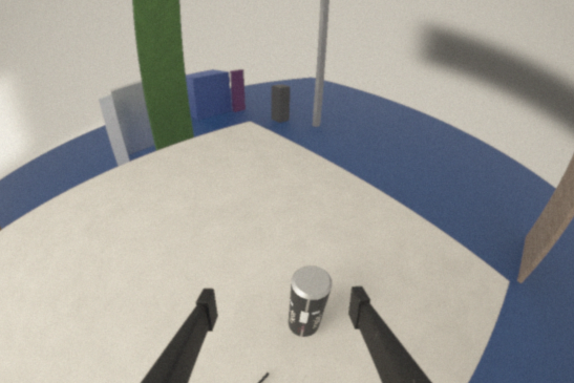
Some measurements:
Prompt: On the wrist camera, does the arm need to shift up or down to be pointed dead at the bolt?
Response: Down

Prompt: On the wrist camera, does the arm need to shift up or down to be pointed dead at the spot at pixel column 156, row 341?
Response: Down

Prompt: How far ahead of the fingertips, along the gripper's axis, is the can? No need to be exact.
Response: About 6 inches

Prompt: aligned with the can within 2 inches?
Response: No

Prompt: Checking alignment with the bolt: does the arm go left or right?
Response: Left

Prompt: In gripper-forward terms, how far away is the spot at pixel column 313, row 259 from the tips? No need to be exact.
Response: About 14 inches

Prompt: What distance along the pointing axis separates the jaws from the bolt? No need to be exact.
Response: About 5 inches

Prompt: How big is the sideways gap from the hand to the spot at pixel column 156, row 341, and which way? No need to be exact.
Response: 8 inches left

